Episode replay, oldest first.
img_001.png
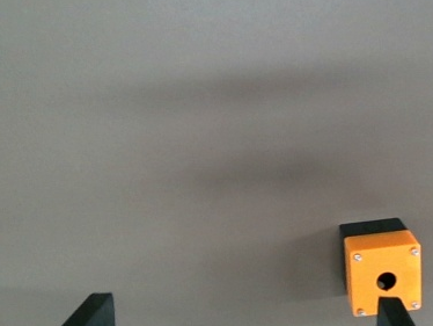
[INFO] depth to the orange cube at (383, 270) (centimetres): 44.3
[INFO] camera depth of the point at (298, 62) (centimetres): 44.5
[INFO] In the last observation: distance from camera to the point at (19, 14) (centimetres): 45.3
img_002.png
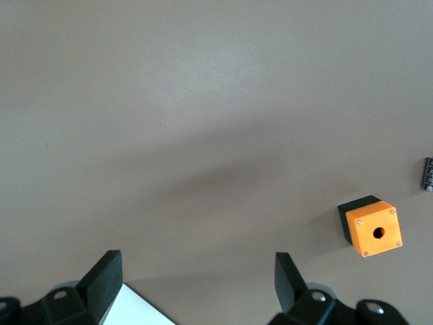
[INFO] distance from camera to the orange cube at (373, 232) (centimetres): 46.8
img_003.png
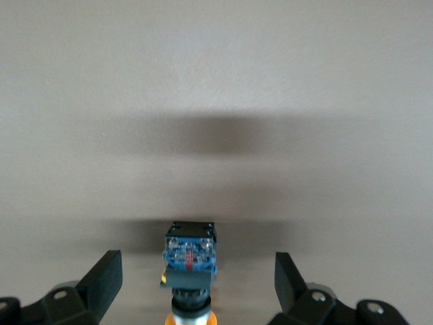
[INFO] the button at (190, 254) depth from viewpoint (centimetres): 17.7
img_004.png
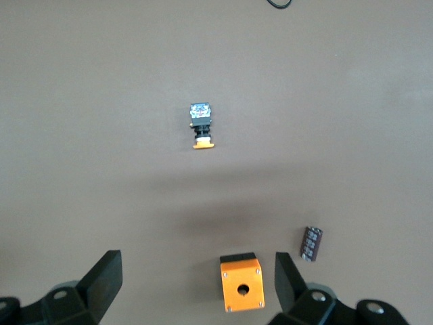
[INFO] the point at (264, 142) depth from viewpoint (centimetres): 50.6
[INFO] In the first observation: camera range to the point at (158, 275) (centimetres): 53.4
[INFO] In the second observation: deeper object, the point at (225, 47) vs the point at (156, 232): point at (156, 232)
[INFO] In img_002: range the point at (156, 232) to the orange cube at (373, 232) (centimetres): 40.1
